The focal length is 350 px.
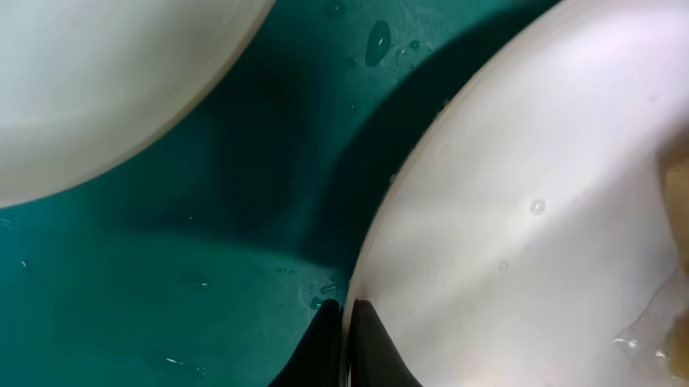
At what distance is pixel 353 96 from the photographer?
3.70 inches

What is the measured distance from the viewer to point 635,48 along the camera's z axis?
0.091m

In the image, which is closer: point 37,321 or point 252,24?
point 252,24

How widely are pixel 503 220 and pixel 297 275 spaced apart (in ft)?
0.211

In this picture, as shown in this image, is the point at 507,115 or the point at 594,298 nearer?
the point at 507,115

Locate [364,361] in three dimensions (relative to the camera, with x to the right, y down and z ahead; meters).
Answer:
(0.003, 0.030, 0.063)

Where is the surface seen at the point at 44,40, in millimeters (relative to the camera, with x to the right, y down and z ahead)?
(-73, -37, 84)

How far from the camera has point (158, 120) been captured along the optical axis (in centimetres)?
9.1

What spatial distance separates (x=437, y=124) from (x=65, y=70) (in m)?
0.094

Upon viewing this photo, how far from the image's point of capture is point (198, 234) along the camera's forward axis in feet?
0.343

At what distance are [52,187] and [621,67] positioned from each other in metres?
0.157

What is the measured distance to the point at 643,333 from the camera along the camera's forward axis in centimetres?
12.6

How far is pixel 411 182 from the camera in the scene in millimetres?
92

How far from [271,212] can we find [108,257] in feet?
0.170

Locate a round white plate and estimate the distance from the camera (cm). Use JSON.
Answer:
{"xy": [517, 215], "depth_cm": 10.1}

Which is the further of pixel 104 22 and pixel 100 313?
pixel 100 313

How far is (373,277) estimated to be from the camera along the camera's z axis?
0.321 feet

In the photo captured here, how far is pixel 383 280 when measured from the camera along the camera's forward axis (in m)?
0.099
